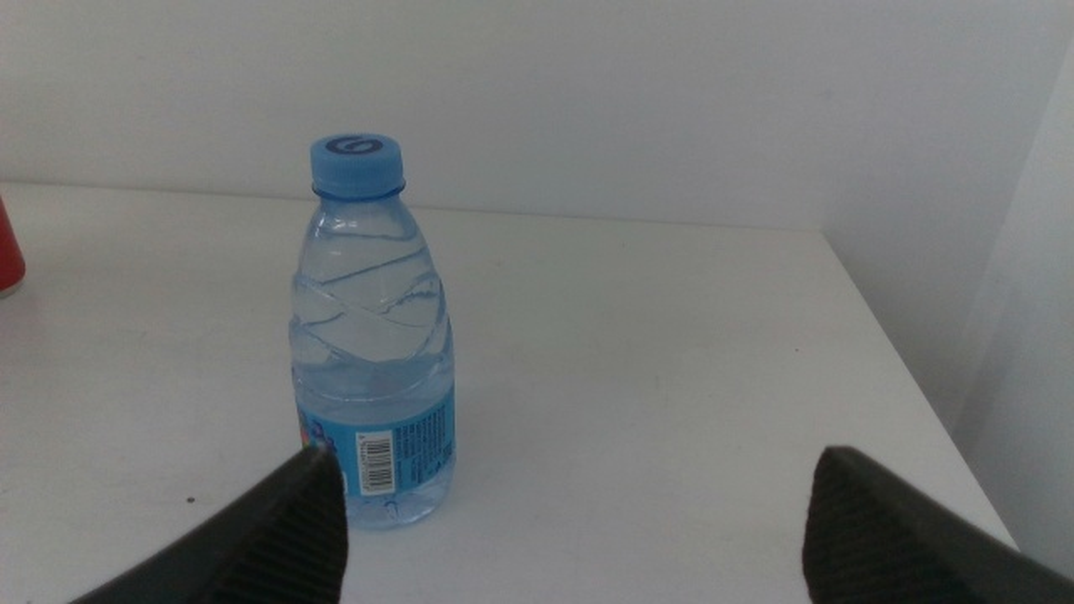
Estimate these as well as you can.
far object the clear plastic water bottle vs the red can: The red can.
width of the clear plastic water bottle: 6.3 centimetres.
